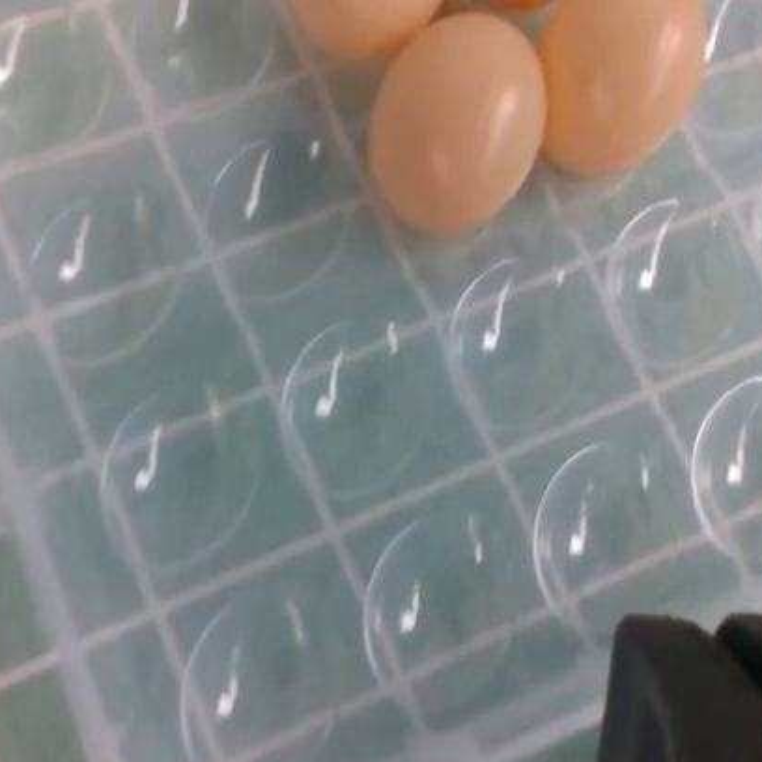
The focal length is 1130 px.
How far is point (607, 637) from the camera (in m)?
0.284
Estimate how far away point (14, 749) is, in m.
0.263
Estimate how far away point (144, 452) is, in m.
0.285
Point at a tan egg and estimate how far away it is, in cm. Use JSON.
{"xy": [460, 103], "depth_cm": 27.5}
